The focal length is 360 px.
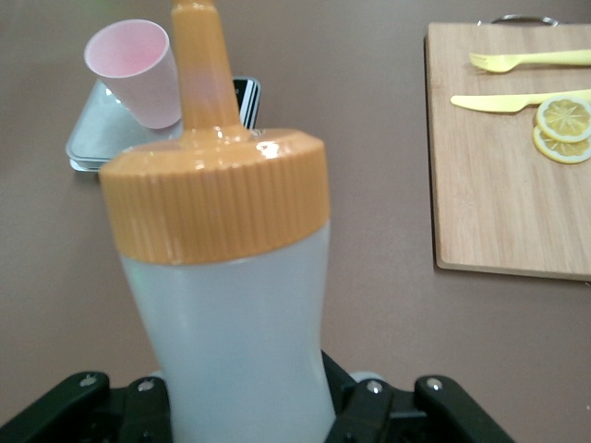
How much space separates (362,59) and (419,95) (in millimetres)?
93

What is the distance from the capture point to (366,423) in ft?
0.30

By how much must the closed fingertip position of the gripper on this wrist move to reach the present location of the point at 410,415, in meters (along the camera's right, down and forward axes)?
(0.042, -0.006, -0.065)

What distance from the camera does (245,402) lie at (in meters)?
0.09

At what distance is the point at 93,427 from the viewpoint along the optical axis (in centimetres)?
9.5

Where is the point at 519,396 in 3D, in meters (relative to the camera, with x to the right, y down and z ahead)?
(0.181, 0.142, 0.289)

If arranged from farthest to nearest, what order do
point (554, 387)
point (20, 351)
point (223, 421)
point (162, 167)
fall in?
point (20, 351)
point (554, 387)
point (223, 421)
point (162, 167)

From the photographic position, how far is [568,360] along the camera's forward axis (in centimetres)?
29.8

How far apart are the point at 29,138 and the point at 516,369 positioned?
0.59 meters

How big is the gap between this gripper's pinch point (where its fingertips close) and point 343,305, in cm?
17.6

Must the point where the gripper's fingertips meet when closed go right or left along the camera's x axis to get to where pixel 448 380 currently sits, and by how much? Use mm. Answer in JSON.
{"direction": "right", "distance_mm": 55}

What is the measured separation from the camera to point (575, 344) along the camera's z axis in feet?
0.99

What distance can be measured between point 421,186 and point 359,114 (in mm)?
118

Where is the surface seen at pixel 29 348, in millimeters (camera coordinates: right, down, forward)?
(-254, 119, 335)

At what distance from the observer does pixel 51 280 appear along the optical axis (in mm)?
364

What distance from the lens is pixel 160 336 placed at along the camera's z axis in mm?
88

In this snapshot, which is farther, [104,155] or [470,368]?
[104,155]

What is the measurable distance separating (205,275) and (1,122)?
1.830 feet

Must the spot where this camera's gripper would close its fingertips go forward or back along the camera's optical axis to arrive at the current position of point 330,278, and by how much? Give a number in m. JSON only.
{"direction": "forward", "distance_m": 0.179}

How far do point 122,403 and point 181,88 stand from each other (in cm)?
9.0

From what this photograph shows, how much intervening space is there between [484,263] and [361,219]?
120mm

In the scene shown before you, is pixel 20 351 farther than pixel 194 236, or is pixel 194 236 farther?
pixel 20 351

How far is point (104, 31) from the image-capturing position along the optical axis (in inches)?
13.07

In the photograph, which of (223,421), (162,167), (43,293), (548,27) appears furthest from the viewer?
(548,27)

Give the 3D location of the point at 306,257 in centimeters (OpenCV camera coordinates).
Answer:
(0.6, 2.7, 28.0)

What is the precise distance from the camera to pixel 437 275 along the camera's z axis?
33.6 cm

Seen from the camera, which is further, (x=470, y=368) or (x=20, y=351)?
(x=20, y=351)
